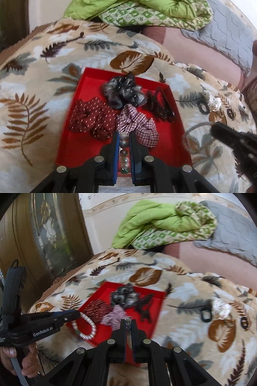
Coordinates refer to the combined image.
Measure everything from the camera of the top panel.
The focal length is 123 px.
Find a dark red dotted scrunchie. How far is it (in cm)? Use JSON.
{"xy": [92, 117], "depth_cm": 20.7}
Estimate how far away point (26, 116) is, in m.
0.197
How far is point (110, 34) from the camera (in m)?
0.478
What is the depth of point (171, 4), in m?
0.400
